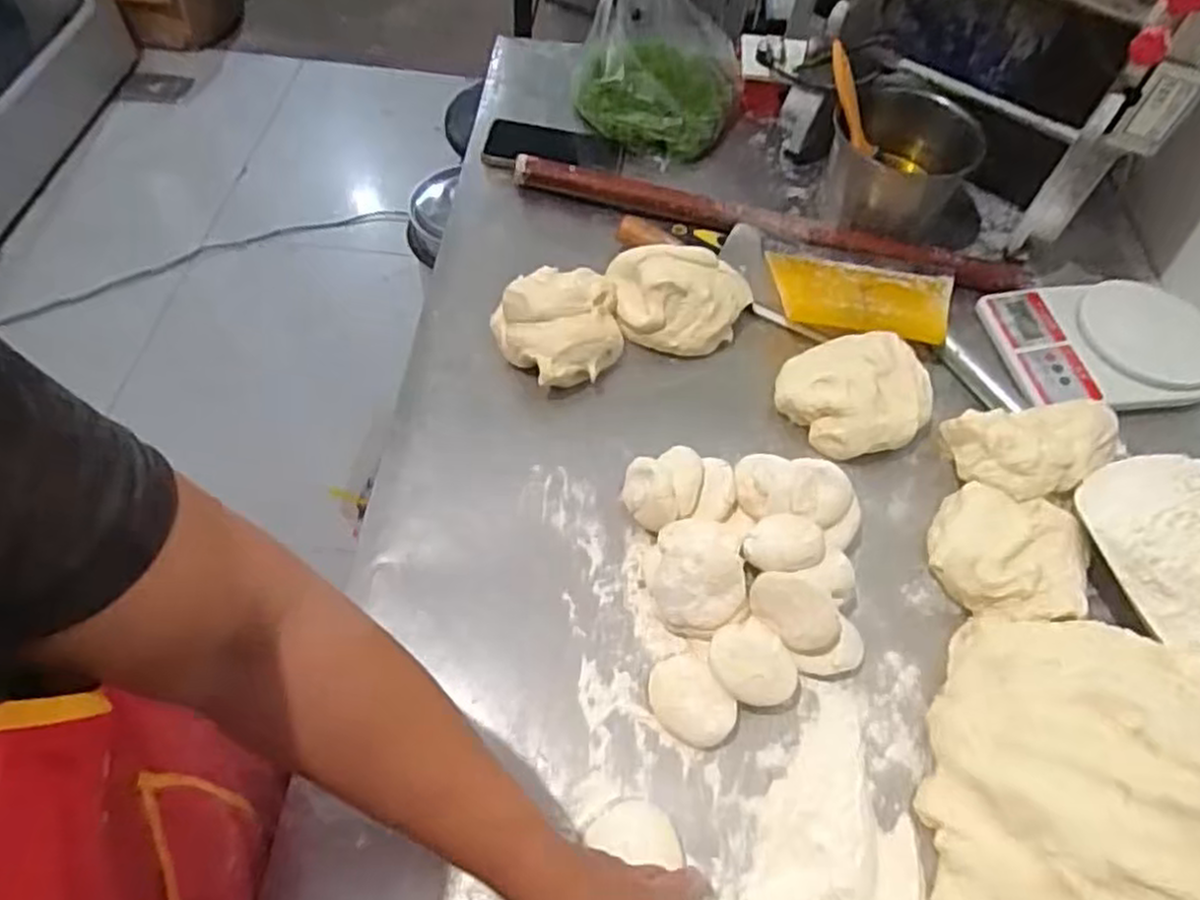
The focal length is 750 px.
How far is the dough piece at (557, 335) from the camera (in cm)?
72.0
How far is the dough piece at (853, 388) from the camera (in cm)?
69.0
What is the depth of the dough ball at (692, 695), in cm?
54.3
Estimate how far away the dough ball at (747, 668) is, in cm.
55.7
